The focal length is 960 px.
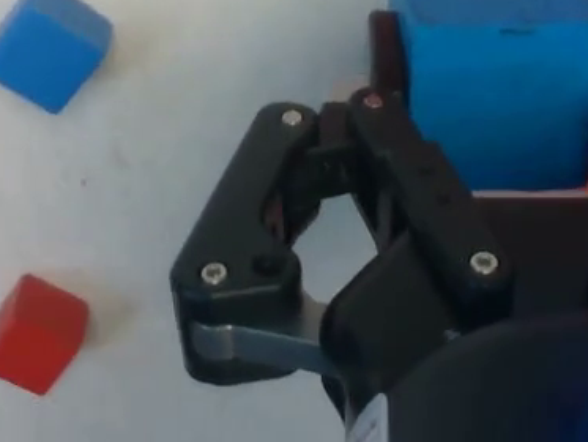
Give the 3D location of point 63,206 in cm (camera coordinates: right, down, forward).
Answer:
(-8.8, -0.6, 37.7)

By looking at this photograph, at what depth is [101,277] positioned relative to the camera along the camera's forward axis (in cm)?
39.6

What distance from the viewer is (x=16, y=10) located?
0.314 meters

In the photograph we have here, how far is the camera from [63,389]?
1.396 feet

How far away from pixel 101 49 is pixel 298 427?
0.688 feet

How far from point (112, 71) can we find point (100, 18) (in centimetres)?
2.2

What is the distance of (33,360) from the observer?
37.9 centimetres

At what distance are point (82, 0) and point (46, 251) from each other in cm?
10.6

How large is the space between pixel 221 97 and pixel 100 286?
98 mm

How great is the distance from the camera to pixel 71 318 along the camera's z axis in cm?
38.8

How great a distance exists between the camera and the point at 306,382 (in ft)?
1.420

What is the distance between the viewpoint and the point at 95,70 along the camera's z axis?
34.8 centimetres

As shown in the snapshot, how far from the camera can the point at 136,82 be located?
0.351 meters

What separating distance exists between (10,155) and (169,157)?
5.7 cm

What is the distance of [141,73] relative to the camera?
1.147 feet

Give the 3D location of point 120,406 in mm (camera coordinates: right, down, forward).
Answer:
(-76, 81, 433)

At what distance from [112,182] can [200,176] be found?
1.31 inches

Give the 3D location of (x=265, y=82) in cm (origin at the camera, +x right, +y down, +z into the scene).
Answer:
(-1.1, -5.1, 35.4)
